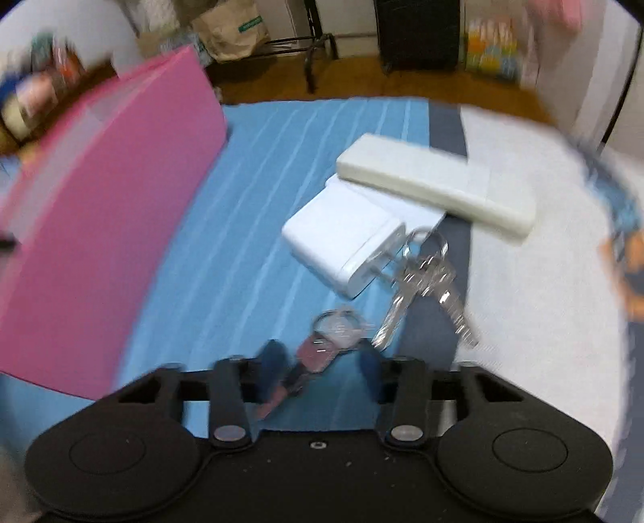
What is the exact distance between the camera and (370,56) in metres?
1.212

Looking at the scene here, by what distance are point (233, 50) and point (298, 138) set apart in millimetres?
1226

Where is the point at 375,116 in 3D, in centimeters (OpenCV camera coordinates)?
(6.0, -16.9, 27.2)

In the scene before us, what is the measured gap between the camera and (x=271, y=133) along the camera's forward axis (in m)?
0.282

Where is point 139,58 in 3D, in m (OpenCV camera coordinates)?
(-0.992, -1.241, 1.101)

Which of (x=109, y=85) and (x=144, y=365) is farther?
(x=109, y=85)

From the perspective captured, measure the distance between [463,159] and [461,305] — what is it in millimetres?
135

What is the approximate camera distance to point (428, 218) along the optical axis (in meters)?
0.183

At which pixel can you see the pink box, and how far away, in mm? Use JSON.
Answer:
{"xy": [100, 217], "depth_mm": 149}

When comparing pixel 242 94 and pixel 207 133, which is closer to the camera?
pixel 207 133

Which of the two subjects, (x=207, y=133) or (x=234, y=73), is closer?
(x=207, y=133)

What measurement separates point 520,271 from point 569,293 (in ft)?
0.130

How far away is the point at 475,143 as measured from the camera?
225mm

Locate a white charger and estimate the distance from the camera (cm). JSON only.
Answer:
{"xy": [345, 237], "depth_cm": 17.2}

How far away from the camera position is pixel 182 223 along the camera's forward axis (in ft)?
0.772

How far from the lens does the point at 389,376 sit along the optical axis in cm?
8.9

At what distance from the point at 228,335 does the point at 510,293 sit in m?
0.178

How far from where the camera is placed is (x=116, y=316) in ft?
0.574

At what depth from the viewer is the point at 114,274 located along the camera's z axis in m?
0.170
